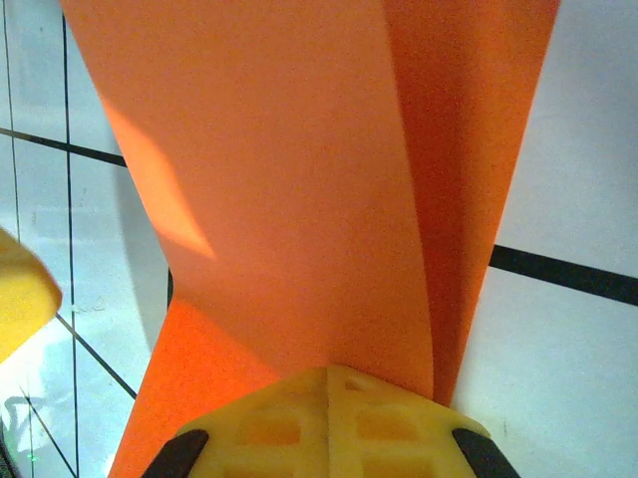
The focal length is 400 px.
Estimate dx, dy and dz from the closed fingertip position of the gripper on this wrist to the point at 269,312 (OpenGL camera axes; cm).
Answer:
(-1.5, 1.6, -1.4)

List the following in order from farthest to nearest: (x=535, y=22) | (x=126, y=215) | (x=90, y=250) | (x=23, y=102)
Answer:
(x=23, y=102)
(x=90, y=250)
(x=126, y=215)
(x=535, y=22)

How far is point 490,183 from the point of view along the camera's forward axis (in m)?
0.067

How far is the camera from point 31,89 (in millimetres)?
221

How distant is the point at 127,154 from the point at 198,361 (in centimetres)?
8.3

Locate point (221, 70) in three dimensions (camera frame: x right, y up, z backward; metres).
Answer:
(-0.026, 0.047, -0.107)

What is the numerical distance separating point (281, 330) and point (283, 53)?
0.069m

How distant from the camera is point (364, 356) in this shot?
88 mm

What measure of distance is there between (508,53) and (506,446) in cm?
6.8

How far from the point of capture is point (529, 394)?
0.219 ft

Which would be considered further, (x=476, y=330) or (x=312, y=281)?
(x=312, y=281)

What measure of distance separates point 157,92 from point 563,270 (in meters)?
0.128

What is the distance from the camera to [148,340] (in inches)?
6.24

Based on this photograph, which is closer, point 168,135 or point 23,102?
point 168,135

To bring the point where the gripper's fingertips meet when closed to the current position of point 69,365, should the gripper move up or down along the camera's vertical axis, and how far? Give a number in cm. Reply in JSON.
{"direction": "down", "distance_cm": 3.7}

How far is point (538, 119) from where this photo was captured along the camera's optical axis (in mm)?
62

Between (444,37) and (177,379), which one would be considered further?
(177,379)

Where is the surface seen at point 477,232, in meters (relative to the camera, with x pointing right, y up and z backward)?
(0.028, 0.002, -0.070)

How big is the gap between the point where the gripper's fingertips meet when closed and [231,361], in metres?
0.039

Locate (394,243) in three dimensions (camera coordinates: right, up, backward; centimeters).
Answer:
(1.5, 0.0, -8.0)

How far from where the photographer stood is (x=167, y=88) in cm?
12.6

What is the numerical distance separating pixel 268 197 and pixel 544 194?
0.062 meters

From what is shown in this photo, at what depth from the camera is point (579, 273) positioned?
0.060 m

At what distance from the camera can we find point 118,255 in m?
0.168

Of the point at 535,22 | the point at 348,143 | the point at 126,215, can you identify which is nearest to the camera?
the point at 535,22

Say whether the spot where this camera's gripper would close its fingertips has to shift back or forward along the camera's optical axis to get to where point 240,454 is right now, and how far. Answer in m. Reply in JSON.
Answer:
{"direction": "back", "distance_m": 0.035}
